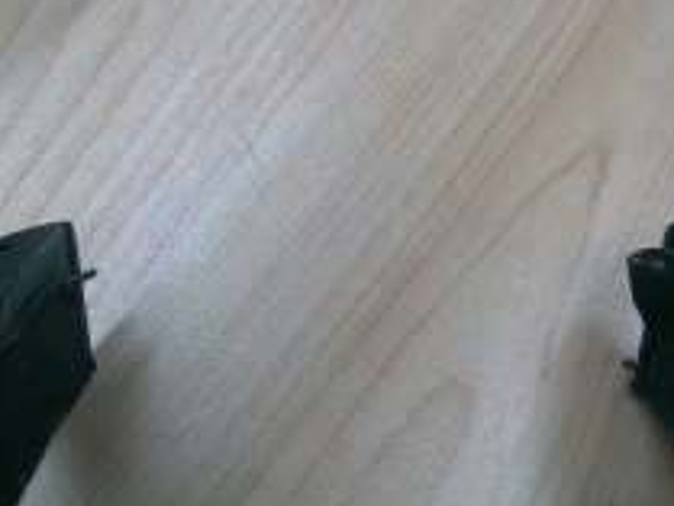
Given the point at (69,433) and the point at (565,37), the farther one from the lens is the point at (565,37).
Along the viewing axis, the point at (269,11) lies beyond the point at (611,381) by 2.9 cm.
The estimated depth of the point at (672,456) from the camera is 9.7 cm.
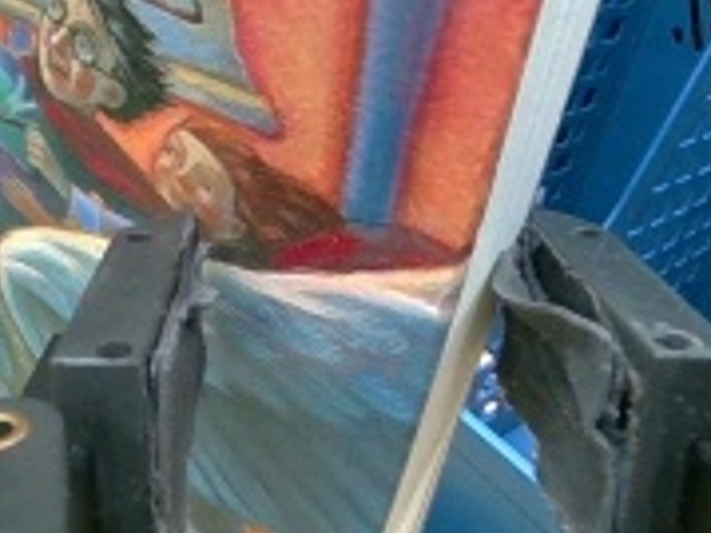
Along the viewing axis, the point at (152,153) lies beyond the point at (502,69) by 3.0 cm.
The estimated depth of the point at (482,61) from the camera is 7.7 cm.
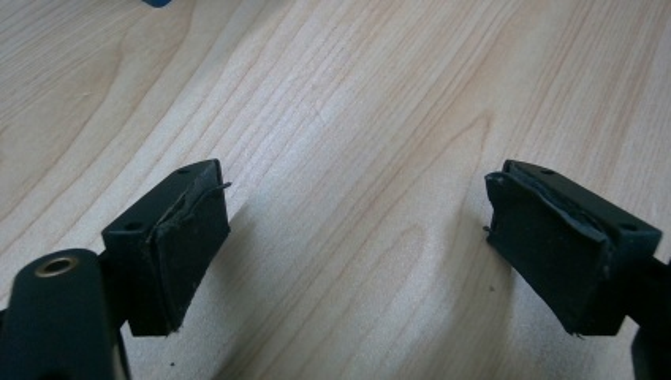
Along the viewing axis, the point at (473,212) lies beyond the point at (583,247) by 4.2 cm.
The estimated depth of the point at (197,339) from the camera is 9.0 cm.
